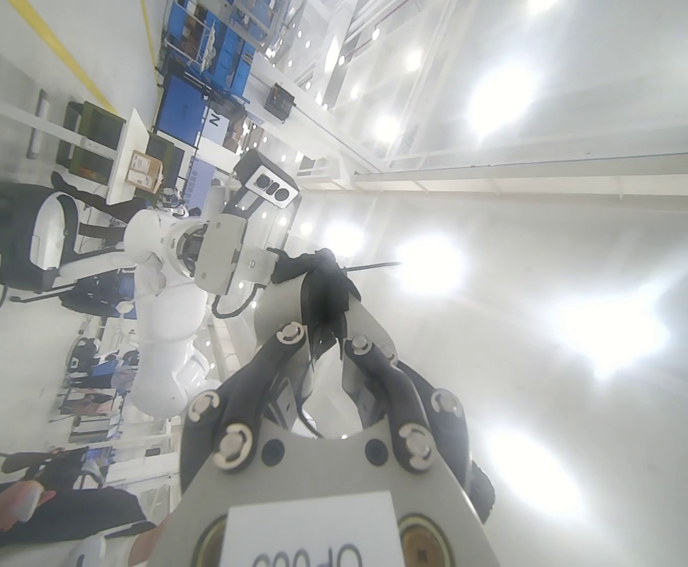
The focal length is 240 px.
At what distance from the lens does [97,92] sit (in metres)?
2.470

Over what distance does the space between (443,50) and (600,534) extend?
26.535ft

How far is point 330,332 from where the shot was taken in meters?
0.124

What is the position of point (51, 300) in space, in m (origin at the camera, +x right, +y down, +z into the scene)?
(-3.194, 0.213, 2.743)

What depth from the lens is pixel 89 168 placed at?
2.209 meters

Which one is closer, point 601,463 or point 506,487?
point 601,463

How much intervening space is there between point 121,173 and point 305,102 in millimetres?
4777

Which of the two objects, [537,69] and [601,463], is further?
[537,69]

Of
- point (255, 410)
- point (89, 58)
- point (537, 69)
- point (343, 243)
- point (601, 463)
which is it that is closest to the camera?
point (255, 410)

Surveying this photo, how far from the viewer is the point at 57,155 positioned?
81.30 inches

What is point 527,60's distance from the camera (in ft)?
12.385

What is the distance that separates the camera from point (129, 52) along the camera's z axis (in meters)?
2.939

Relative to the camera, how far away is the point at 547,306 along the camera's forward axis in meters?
3.944

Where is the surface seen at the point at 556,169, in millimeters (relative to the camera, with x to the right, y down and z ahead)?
(3285, -1637, 3491)

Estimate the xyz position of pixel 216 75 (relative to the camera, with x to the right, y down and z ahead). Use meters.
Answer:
(-2.141, -3.858, 4.481)

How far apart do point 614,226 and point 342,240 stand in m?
4.790

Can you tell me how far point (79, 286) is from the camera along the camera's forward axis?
7.858 feet

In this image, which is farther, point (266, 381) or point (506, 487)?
point (506, 487)

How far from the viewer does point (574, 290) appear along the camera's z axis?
3737 millimetres

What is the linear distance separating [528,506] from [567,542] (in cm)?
47.9

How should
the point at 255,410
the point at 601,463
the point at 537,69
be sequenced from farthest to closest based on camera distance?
1. the point at 537,69
2. the point at 601,463
3. the point at 255,410

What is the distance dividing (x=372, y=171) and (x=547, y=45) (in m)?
3.357

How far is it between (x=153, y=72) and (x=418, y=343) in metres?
6.828
